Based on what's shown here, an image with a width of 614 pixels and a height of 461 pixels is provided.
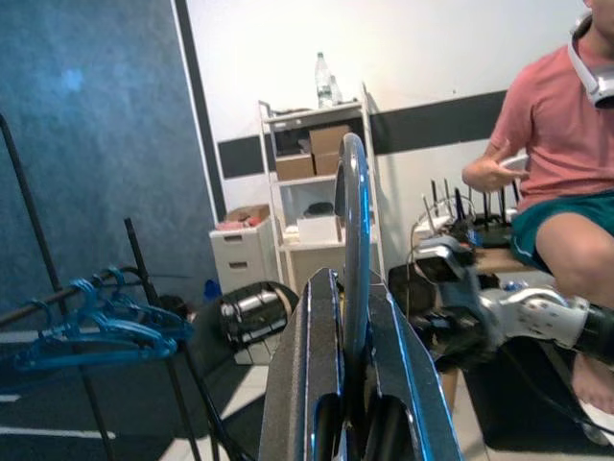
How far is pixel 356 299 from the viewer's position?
7.2cm

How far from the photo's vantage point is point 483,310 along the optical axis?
16.82 inches

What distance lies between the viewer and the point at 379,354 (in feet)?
0.23

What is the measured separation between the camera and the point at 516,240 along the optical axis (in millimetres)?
1056

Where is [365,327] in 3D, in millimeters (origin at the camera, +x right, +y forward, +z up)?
(11, 74, -19)

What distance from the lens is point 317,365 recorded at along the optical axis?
69 millimetres

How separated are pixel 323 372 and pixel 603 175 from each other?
1.20 meters

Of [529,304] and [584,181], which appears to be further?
[584,181]

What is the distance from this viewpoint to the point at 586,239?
2.761 ft

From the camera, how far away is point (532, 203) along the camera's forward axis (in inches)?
43.09

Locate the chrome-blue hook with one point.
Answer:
(352,250)

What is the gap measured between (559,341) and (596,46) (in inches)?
34.05

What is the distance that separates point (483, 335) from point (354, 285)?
40.4 cm

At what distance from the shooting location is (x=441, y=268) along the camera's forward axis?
0.41m

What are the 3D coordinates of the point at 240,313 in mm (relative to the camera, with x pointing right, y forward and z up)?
(-195, 1107, -244)

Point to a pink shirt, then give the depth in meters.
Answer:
[565,124], 0.993 meters

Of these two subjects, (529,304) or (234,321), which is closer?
(529,304)

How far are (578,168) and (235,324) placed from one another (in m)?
1.01
